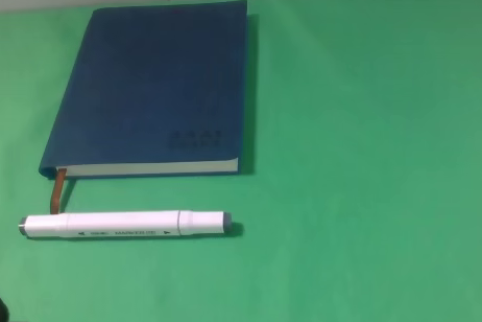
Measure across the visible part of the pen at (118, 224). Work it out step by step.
True size ≈ 15.3 cm
Edges: (19, 226), (229, 222)
Size in the image = √((229 − 19)² + (226 − 222)²) = 210 px
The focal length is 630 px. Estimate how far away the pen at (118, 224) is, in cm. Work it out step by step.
Depth = focal length × true size / size in the image = 630 × 15.3 / 210 = 45.9 cm
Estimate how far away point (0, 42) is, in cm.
64.1
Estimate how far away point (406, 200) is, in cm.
46.4
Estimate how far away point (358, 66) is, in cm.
57.3
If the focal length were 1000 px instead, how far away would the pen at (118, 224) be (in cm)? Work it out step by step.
Depth = focal length × true size / size in the image = 1000 × 15.3 / 210 = 72.9 cm
